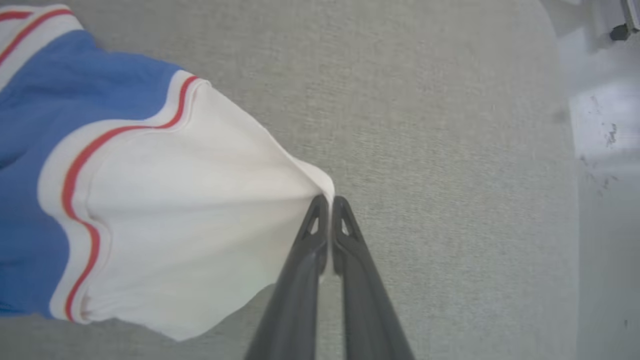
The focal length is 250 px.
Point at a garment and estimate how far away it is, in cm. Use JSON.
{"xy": [156, 193], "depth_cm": 12.8}
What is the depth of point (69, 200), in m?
0.119
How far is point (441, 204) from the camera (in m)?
0.182
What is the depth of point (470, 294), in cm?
18.1
